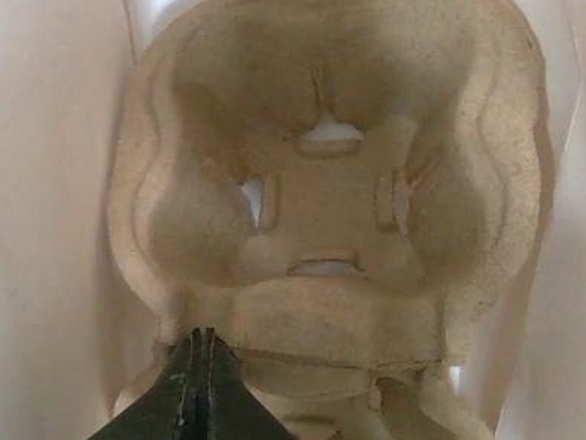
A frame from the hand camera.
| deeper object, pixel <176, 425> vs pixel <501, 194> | Pixel <501, 194> |
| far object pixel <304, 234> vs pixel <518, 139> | Pixel <304, 234> |
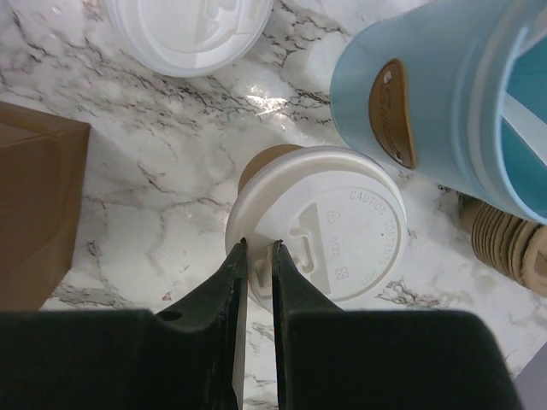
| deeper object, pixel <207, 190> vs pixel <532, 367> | Pixel <532, 367> |
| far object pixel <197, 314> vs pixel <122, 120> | Pixel <122, 120> |
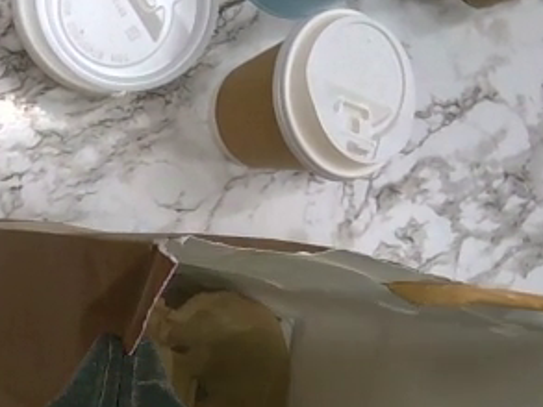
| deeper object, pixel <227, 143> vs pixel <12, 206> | Pixel <227, 143> |
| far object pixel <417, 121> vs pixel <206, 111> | Pixel <417, 121> |
